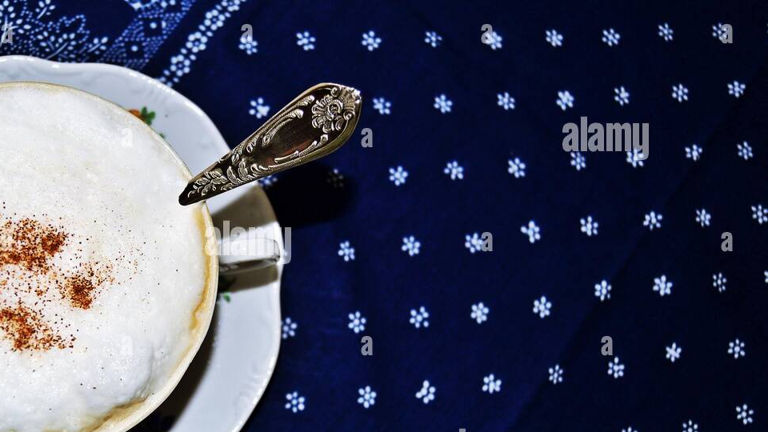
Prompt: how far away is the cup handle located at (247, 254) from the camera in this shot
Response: Roughly 34.8 cm.

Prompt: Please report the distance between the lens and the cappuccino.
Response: It's about 32.8 cm away.

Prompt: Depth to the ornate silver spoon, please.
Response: I'd say 33.3 cm.

